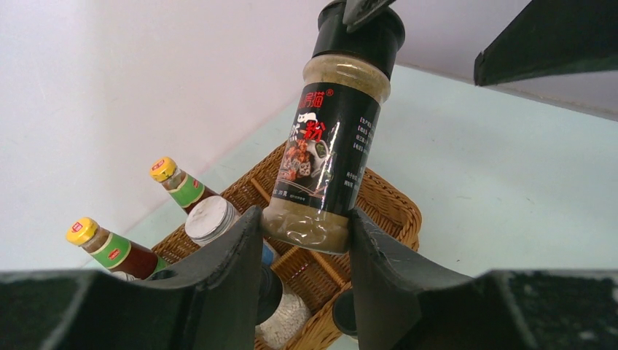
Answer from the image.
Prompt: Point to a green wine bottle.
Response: I can't tell, because I don't see any green wine bottle.

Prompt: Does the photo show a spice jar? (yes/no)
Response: Yes.

